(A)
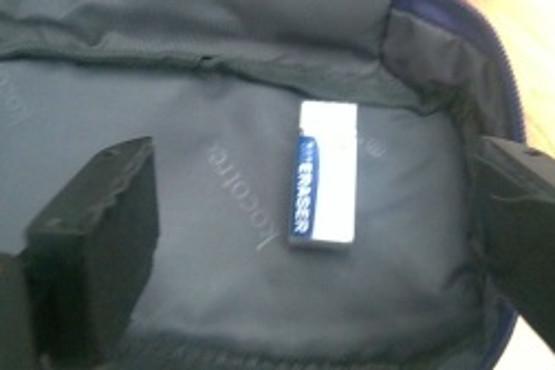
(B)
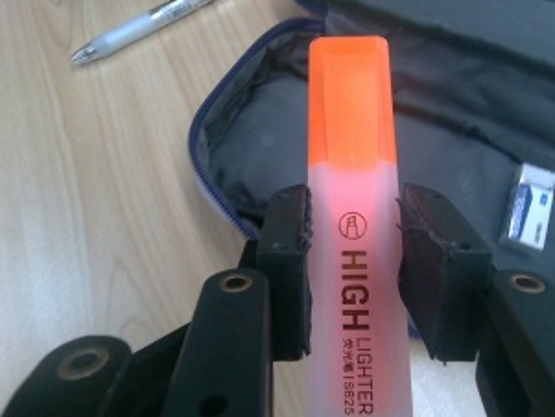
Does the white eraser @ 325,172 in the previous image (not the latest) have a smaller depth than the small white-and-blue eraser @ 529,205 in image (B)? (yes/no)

Yes.

